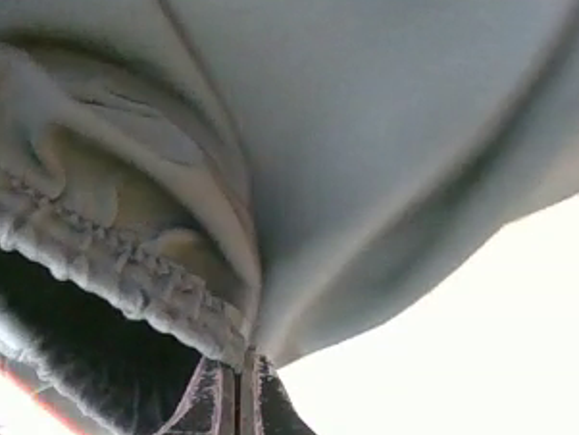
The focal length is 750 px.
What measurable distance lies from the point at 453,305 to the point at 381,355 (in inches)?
1.10

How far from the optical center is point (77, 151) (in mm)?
177

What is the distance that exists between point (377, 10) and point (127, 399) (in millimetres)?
104

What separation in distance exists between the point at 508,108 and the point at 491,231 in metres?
0.04

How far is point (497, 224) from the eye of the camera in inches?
7.83

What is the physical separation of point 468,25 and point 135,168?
83 mm

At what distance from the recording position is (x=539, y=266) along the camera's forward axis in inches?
8.18

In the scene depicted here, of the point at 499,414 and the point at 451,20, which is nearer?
the point at 451,20

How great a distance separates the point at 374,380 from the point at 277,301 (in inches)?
1.99

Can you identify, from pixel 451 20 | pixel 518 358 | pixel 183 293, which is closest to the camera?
pixel 183 293

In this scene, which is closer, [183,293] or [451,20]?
[183,293]

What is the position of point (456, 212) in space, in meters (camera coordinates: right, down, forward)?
(0.043, -0.001, 0.199)

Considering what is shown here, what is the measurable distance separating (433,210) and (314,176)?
0.03m

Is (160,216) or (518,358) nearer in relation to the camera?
(160,216)

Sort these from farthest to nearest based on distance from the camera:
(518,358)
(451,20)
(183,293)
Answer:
1. (518,358)
2. (451,20)
3. (183,293)

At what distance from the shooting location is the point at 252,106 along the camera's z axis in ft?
0.63

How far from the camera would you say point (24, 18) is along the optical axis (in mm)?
186

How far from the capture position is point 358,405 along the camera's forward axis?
24.0 cm

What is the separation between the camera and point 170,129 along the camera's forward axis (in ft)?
0.61

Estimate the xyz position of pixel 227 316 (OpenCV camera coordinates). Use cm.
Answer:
(-1.2, 2.0, 14.9)

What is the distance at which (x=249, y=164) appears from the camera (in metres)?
0.20

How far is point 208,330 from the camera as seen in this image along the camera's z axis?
14.3cm

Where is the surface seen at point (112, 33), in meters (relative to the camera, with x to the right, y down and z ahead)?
(-0.043, -0.045, 0.185)
